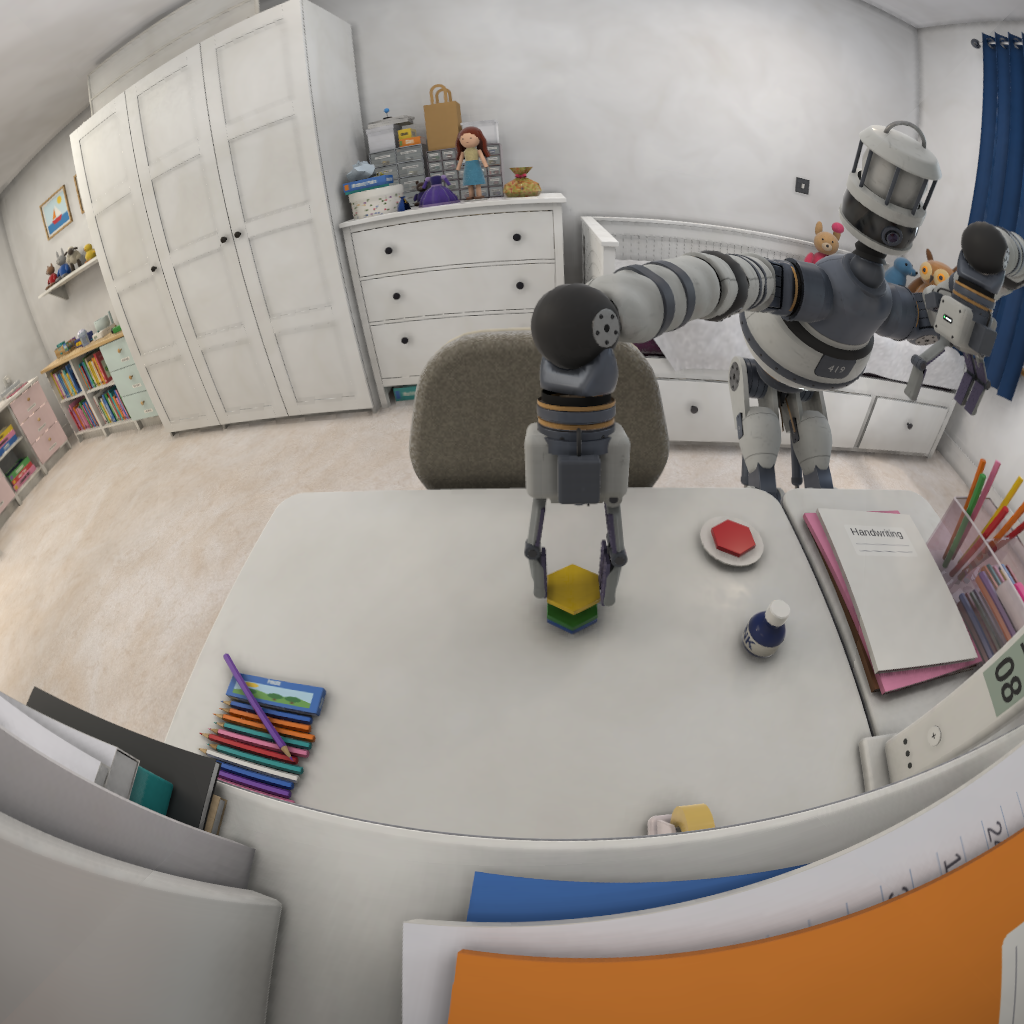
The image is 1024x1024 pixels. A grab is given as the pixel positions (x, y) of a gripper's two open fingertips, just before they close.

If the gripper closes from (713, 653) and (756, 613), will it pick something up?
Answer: No

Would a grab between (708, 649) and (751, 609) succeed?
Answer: No

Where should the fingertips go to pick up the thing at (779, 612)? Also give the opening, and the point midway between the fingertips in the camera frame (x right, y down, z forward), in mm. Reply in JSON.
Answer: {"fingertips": [[733, 617], [801, 643]], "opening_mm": 78, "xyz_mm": [254, 118, 386]}

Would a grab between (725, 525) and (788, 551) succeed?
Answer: No

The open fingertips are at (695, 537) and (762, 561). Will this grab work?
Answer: Yes

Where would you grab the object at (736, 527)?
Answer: [[701, 525], [760, 562]]

